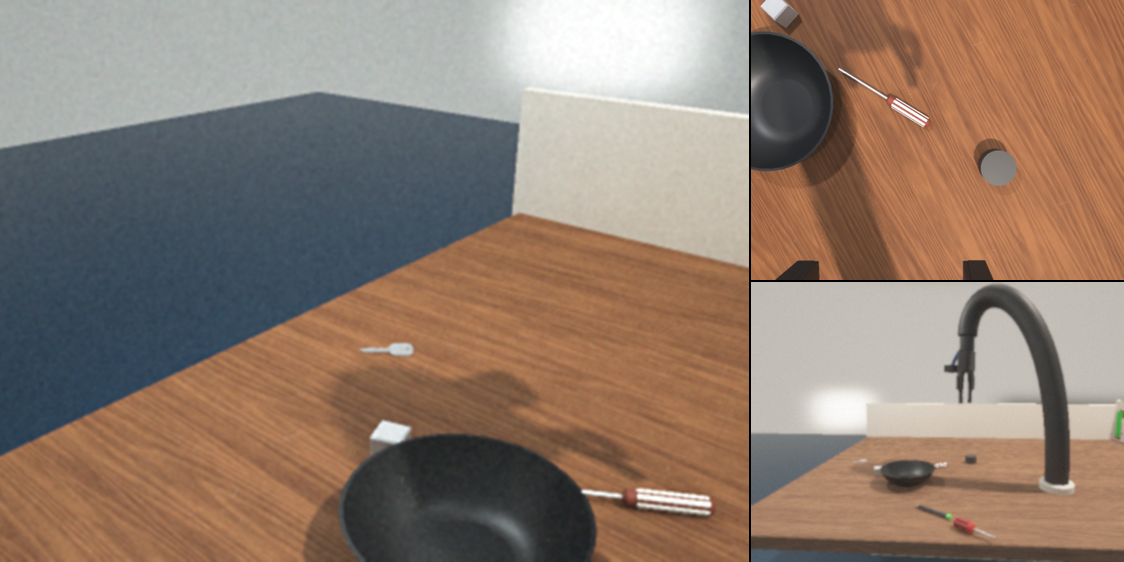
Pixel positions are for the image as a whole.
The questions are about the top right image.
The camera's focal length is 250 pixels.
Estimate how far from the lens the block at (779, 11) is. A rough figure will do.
It's 31 centimeters away.

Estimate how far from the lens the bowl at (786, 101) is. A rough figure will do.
It's 33 centimeters away.

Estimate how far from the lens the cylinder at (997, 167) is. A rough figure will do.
It's 30 centimeters away.

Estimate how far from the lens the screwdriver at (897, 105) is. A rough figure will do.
It's 32 centimeters away.

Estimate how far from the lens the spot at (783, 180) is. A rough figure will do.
It's 34 centimeters away.

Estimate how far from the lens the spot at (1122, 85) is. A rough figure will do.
It's 32 centimeters away.

